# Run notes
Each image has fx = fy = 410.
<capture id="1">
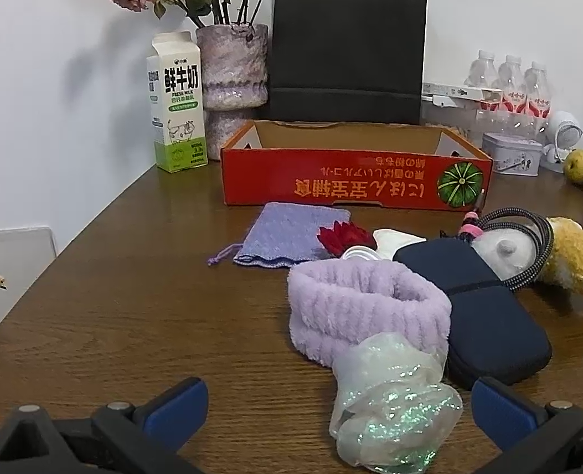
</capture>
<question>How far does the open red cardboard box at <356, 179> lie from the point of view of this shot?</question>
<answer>Around 48.2 cm</answer>
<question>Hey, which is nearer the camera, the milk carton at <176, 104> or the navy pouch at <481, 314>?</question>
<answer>The navy pouch</answer>
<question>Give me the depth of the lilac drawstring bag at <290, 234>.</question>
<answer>Around 41.8 cm</answer>
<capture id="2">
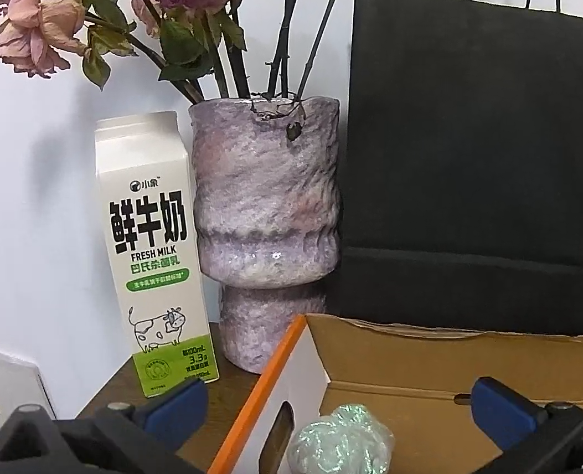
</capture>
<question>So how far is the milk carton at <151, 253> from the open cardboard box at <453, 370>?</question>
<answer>Around 25.9 cm</answer>
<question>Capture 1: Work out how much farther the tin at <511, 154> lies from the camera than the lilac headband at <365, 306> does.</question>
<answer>Around 44.4 cm</answer>
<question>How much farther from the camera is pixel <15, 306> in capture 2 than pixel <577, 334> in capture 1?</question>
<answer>34.8 cm</answer>
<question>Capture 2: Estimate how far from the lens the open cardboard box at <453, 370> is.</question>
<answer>Around 30.7 cm</answer>
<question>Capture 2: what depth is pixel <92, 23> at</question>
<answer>Around 25.4 cm</answer>
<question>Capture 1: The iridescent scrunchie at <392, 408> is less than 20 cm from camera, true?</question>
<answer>Yes</answer>
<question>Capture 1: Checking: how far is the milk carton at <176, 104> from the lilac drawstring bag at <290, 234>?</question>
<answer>Around 35.8 cm</answer>
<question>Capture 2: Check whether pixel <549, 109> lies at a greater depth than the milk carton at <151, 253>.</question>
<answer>No</answer>
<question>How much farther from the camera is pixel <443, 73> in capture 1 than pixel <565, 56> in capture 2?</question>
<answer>51.1 cm</answer>
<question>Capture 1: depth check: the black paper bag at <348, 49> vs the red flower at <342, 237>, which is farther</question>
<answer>The black paper bag</answer>
